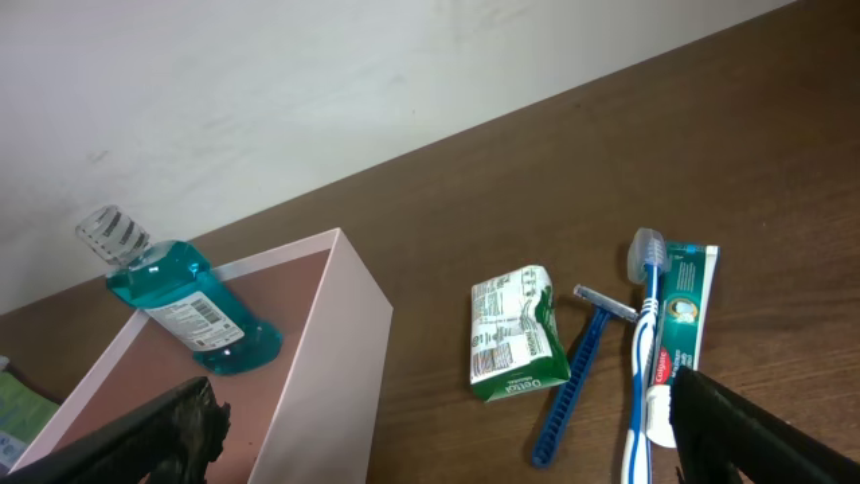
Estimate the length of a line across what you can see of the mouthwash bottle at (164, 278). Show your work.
Real size ≈ 17.3 cm
Edge pixels: (89, 217), (266, 362)
Apparent size = √((266 - 89)² + (362 - 217)²) = 229 px
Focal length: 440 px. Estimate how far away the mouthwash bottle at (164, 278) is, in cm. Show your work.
Depth = focal length · real size / apparent size = 440 · 17.3 / 229 = 33.2 cm
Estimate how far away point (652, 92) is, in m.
0.483
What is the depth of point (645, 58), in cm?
55.7
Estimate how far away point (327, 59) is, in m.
0.558
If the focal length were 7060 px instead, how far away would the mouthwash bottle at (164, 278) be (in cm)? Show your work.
Depth = focal length · real size / apparent size = 7060 · 17.3 / 229 = 533.4 cm
